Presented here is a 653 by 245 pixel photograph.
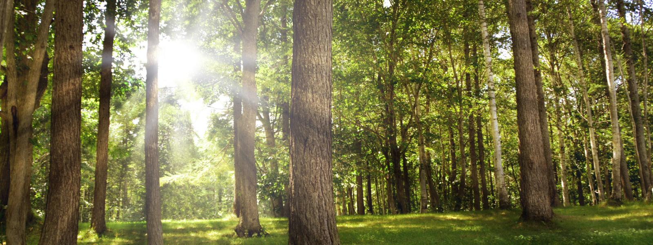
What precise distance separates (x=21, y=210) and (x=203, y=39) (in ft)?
29.7

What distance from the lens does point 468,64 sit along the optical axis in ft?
53.3

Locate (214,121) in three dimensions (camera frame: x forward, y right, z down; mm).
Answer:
(19312, -6726, -37)

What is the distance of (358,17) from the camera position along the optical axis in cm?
1506

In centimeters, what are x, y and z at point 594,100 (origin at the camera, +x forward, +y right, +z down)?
(2319, 1935, -158)

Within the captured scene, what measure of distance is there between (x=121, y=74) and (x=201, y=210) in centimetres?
3453

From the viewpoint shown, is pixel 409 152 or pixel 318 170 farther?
pixel 409 152

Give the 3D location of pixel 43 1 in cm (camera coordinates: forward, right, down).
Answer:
(1110, -982, -421)

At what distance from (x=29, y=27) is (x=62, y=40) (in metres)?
4.59

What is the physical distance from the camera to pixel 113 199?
3700 centimetres

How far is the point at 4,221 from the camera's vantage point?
10289 mm

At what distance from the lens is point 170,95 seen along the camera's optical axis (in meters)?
17.3

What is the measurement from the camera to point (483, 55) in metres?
16.2

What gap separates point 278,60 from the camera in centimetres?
1700

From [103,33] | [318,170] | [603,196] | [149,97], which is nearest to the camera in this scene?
[318,170]

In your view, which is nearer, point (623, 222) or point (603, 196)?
point (623, 222)

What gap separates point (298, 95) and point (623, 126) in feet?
91.6

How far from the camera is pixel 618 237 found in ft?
22.9

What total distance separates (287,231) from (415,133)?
9688 mm

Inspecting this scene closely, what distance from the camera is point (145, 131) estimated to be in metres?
7.70

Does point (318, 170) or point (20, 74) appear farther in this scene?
point (20, 74)

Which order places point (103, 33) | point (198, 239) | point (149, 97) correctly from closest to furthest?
point (149, 97) < point (198, 239) < point (103, 33)

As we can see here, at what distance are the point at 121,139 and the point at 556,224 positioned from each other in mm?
32128
